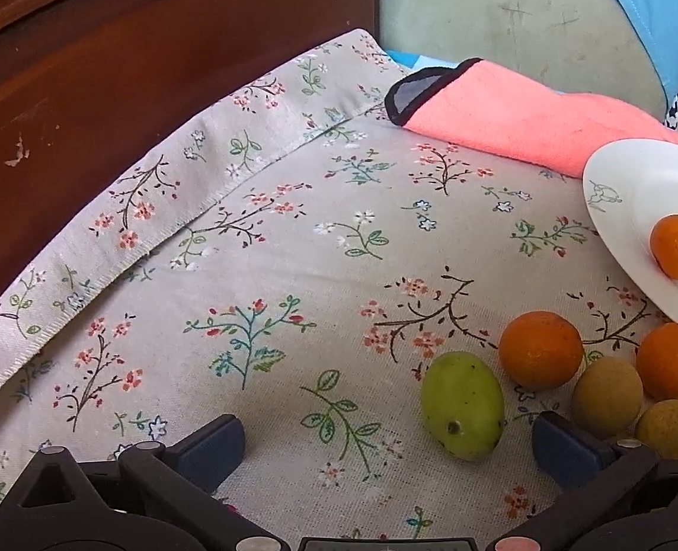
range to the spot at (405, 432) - 6 in
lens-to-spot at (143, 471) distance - 3 in
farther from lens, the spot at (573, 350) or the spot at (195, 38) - The spot at (195, 38)
